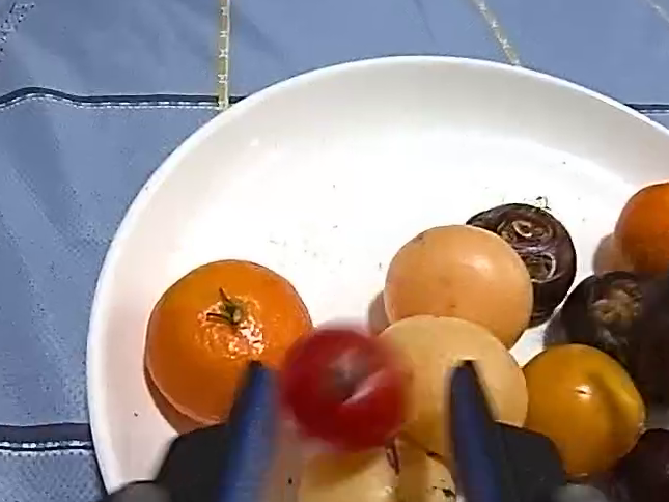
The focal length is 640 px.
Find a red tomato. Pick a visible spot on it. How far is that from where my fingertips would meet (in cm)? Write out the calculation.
Where the fingertips would meet: at (357, 391), depth ≈ 13.1 cm
Red tomato: at (342, 375), depth ≈ 12.1 cm
Ahead = object depth - fingertip depth = 12.1 - 13.1 = -1.0 cm
Right of the fingertips ≈ -0.3 cm
Down from the fingertips ≈ -0.6 cm
Distance = √(ahead² + right² + down²) = √((-1.0)² + (-0.3)² + (-0.6)²) = 1.2 cm
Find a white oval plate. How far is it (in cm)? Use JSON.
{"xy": [318, 174], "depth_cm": 23.5}
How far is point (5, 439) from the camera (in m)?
0.167
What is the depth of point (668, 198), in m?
0.209
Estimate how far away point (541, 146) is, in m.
0.264
